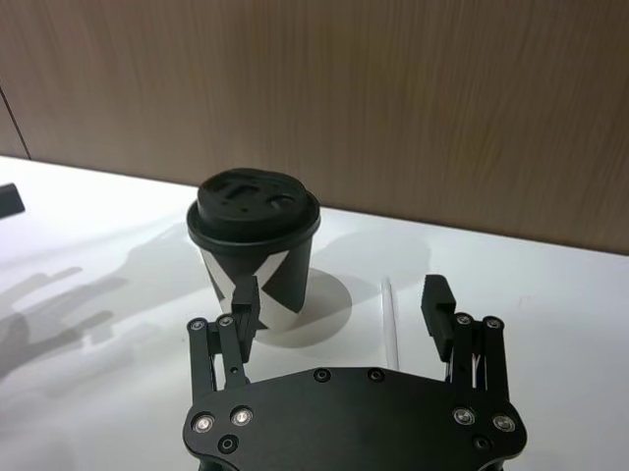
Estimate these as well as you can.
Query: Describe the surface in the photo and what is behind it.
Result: A smooth white tabletop stands in front of a brown wood-grain panel.
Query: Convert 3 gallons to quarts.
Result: 12 quarts
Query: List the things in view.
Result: A paper cup with a black lid, a thin white stick that looks like a straw, and a black robot gripper are on or above a white surface.
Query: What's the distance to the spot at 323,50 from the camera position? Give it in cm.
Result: ~36.3 cm.
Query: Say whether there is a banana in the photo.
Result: No, there isn't.
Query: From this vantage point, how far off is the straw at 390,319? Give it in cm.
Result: ~31.7 cm.
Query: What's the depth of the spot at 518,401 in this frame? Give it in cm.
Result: ~25.8 cm.
